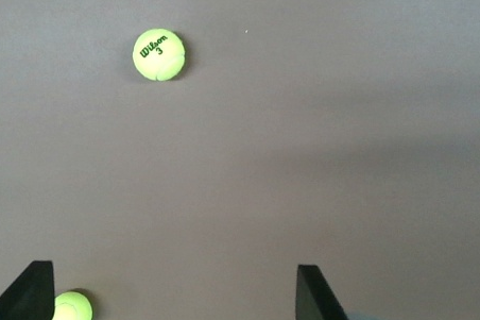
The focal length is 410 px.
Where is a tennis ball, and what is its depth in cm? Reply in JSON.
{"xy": [159, 48], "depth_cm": 52.0}
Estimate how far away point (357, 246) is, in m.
0.61
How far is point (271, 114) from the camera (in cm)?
58.8
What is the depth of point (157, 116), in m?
0.60
